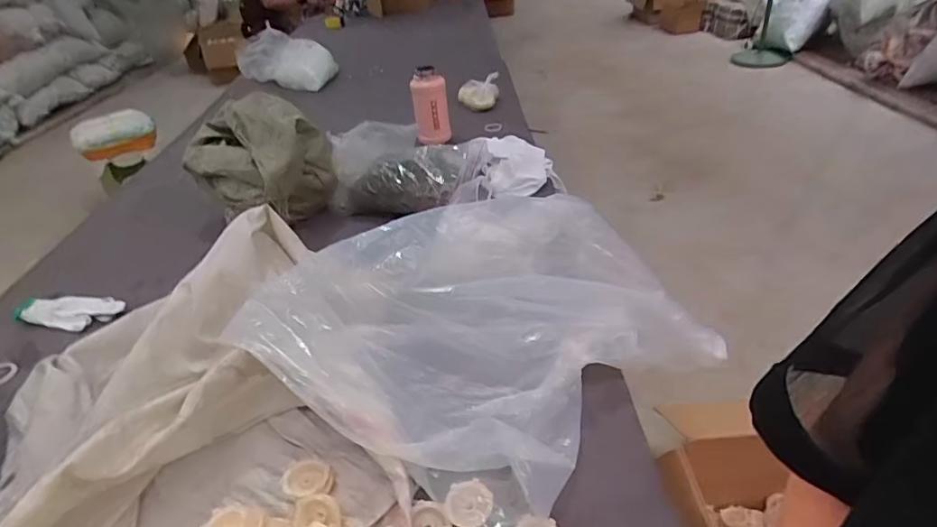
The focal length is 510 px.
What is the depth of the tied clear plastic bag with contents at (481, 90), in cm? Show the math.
Opposite edges: (458, 92), (499, 92)
Actual size ≈ 14.6 cm
Size in pixels = 499 - 458 = 41 px
Distance = focal length · actual size / size in pixels = 510 · 14.6 / 41 = 181.6 cm
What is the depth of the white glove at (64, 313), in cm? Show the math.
Opposite edges: (16, 310), (118, 314)
Actual size ≈ 19.7 cm
Size in pixels = √((118 - 16)² + (314 - 310)²) = 102 px
Distance = focal length · actual size / size in pixels = 510 · 19.7 / 102 = 98.5 cm
